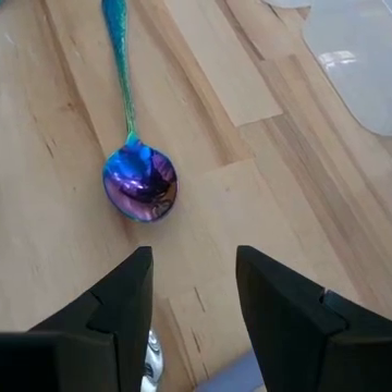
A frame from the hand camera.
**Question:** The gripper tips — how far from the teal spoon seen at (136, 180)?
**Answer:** 9.2 centimeters

